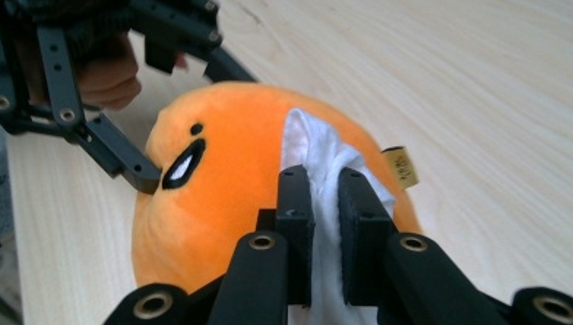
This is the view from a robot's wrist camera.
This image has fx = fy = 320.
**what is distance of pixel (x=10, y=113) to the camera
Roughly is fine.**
5 in.

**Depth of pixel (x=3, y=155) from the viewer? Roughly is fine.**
46 in.

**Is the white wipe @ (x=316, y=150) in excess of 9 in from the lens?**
No.

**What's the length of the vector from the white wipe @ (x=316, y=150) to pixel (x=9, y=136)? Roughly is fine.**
12 in.

